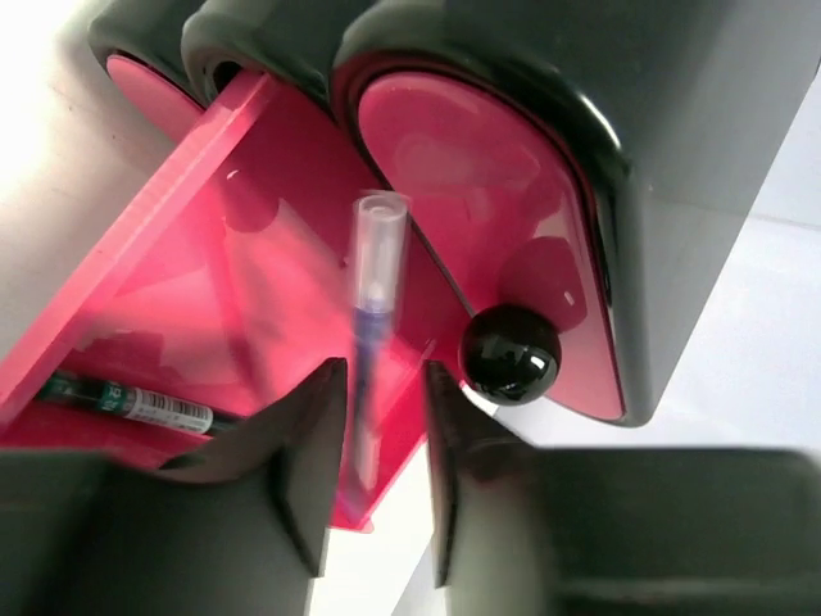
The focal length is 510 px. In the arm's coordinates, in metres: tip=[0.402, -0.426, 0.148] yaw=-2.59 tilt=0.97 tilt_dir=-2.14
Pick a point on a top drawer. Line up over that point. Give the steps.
Top drawer: at (473, 181)
Going straight down, the gripper lands at: (258, 310)
Gap right in the image ≈ -0.001 m
Gap up in the image ≈ 0.059 m
Image right, in the arm's axes = (cos(yaw), sin(yaw)) = (cos(-2.59), sin(-2.59)) = (-0.852, -0.524)
Image up, in the arm's axes = (-sin(yaw), cos(yaw)) = (0.524, -0.852)
Move = gap right · image right + gap up · image up = -0.001 · (-0.852, -0.524) + 0.059 · (0.524, -0.852) = (0.032, -0.050) m
New position = tip + move = (0.402, -0.426) + (0.032, -0.050) = (0.434, -0.476) m
Length of the move = √(0.032² + (-0.050)²) = 0.059 m
Lined up before moving (within 0.02 m)? 0.059 ≥ 0.02, so no
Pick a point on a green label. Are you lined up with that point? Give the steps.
Green label: at (113, 398)
Going straight down, the gripper lands at: (258, 310)
Gap right in the image ≈ -0.054 m
Gap up in the image ≈ -0.007 m
Image right, in the arm's axes = (cos(yaw), sin(yaw)) = (cos(-2.59), sin(-2.59)) = (-0.852, -0.524)
Image up, in the arm's axes = (-sin(yaw), cos(yaw)) = (0.524, -0.852)
Move = gap right · image right + gap up · image up = -0.054 · (-0.852, -0.524) + (-0.007) · (0.524, -0.852) = (0.042, 0.034) m
New position = tip + move = (0.402, -0.426) + (0.042, 0.034) = (0.444, -0.392) m
Length of the move = √(0.042² + 0.034²) = 0.054 m
Lined up (within 0.02 m)? 0.054 ≥ 0.02, so no
